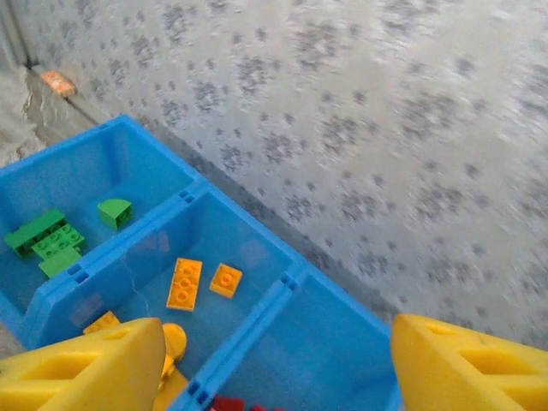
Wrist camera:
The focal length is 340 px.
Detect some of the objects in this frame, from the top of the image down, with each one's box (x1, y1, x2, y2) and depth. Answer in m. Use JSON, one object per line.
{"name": "orange toy brick", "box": [41, 70, 76, 98], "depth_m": 0.599}
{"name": "blue plastic bin", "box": [0, 116, 400, 411], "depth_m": 0.324}
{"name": "green toy brick", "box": [98, 199, 133, 229], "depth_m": 0.437}
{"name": "green toy brick", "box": [4, 209, 67, 258], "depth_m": 0.385}
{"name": "green toy brick", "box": [32, 223, 86, 259], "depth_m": 0.415}
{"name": "green toy brick", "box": [39, 246, 81, 278], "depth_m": 0.388}
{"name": "yellow toy brick", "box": [166, 259, 202, 311], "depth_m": 0.409}
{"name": "yellow toy brick", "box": [210, 264, 242, 299], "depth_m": 0.441}
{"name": "yellow toy brick", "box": [152, 369, 188, 411], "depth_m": 0.342}

